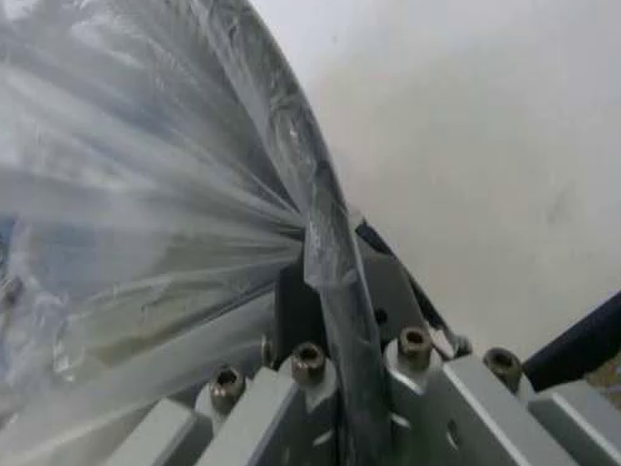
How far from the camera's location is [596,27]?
34.0 cm

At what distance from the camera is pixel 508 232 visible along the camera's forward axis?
15.51 inches

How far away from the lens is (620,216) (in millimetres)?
393

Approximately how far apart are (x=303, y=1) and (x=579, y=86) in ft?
0.790

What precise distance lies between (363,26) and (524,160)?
0.173m

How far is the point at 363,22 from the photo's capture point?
1.089 ft

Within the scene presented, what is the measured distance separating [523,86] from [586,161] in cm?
8.5

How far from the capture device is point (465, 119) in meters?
0.358

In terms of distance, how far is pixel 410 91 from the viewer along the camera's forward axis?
350 millimetres

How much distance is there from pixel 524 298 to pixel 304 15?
30.3 cm

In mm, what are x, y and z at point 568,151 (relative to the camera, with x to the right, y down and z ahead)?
(230, -54, 371)

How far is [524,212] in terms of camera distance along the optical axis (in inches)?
15.27

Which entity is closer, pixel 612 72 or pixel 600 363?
pixel 612 72

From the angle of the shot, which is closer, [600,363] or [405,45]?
[405,45]

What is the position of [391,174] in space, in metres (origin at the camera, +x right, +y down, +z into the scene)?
(0.072, -0.040, 0.371)

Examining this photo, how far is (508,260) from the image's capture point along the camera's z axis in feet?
1.325

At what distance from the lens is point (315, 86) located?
13.65 inches

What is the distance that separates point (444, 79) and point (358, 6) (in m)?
0.086

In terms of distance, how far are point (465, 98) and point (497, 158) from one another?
5.4 cm

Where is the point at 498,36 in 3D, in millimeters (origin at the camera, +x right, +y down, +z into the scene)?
(153, -120, 339)
